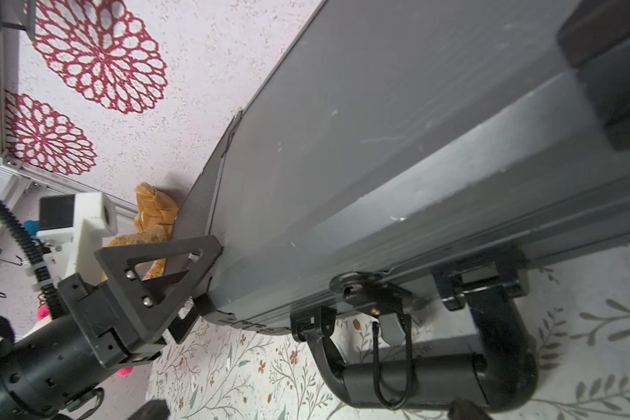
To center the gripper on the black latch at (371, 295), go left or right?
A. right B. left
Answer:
A
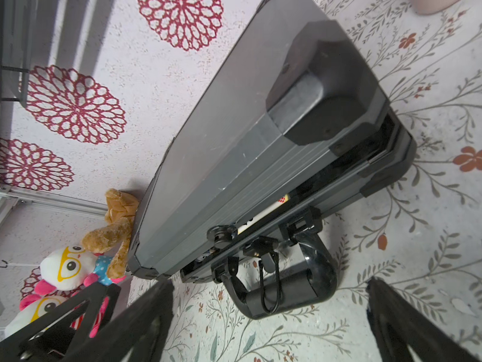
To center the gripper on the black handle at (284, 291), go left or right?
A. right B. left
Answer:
A
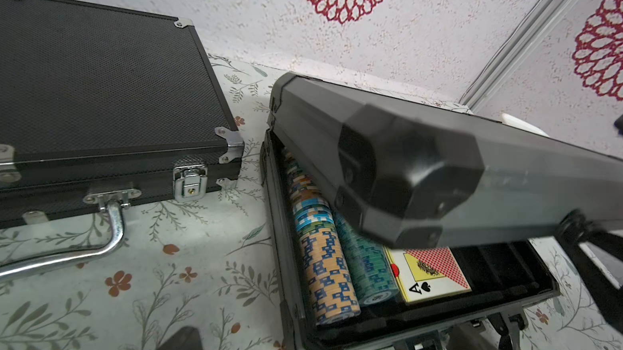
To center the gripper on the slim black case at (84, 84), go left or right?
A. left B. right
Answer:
A
